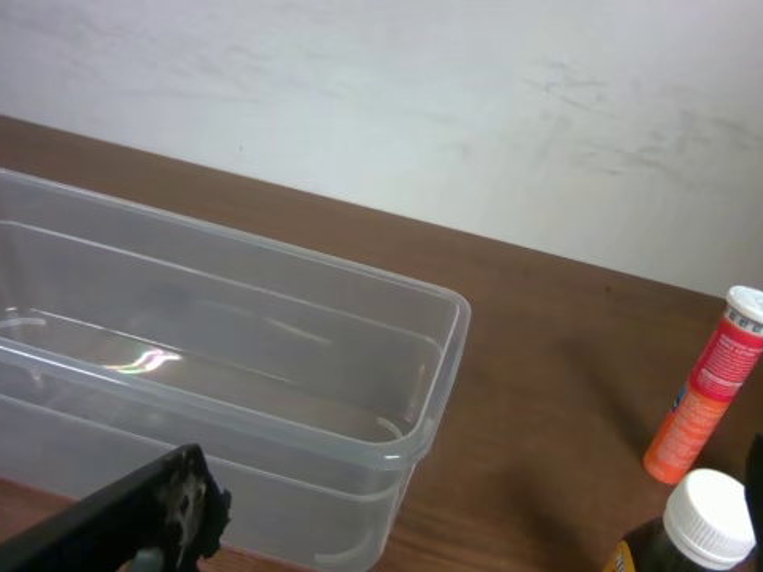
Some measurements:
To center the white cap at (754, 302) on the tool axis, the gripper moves 16.1 centimeters to the right and 5.4 centimeters down.
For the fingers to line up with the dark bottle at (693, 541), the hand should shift 8.2 centimeters to the right.
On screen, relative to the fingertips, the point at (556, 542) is lower.
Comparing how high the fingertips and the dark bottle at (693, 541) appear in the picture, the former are higher.
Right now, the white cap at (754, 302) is 24.7 centimeters from the gripper tips.
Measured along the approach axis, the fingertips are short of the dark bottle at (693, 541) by 5.4 centimeters.
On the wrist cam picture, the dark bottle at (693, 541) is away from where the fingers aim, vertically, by 8.4 centimeters down.
